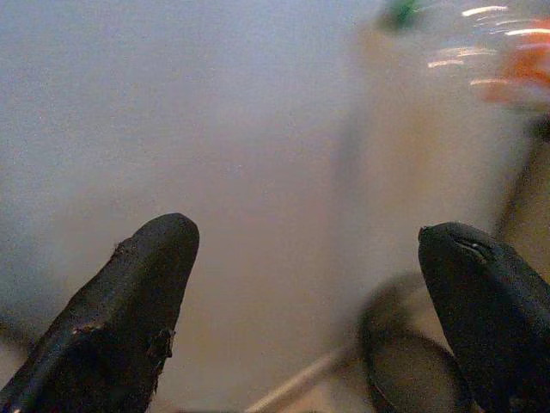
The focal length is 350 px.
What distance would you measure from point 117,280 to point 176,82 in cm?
19.6

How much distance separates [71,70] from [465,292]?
0.743ft

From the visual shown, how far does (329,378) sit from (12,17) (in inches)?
32.26

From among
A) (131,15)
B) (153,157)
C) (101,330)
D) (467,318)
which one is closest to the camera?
(101,330)

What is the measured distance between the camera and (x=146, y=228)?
0.086 metres

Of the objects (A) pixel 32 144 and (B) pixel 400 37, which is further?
(B) pixel 400 37

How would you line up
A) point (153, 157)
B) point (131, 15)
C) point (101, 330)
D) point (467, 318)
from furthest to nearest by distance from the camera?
point (153, 157) > point (131, 15) > point (467, 318) > point (101, 330)

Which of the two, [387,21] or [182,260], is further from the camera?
[387,21]

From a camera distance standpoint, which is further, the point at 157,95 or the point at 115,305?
the point at 157,95

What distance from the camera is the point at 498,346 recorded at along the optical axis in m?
0.069

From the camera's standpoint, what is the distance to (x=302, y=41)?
0.260m

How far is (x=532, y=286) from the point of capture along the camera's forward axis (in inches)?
2.59

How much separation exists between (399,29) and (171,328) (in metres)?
0.288

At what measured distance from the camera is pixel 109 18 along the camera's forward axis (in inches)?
7.70

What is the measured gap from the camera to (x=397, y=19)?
0.274 meters

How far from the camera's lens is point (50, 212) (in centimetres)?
24.4

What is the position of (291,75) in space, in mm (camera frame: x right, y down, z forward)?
(10, -103, 274)

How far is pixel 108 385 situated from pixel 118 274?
2.0cm

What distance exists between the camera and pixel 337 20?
260 mm

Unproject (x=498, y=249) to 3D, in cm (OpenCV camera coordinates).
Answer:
(4.6, 0.9, 7.3)

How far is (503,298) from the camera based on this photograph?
0.068 m

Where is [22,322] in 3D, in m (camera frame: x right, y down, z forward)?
(-0.211, 0.095, 0.286)

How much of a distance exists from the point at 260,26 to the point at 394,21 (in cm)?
11.3
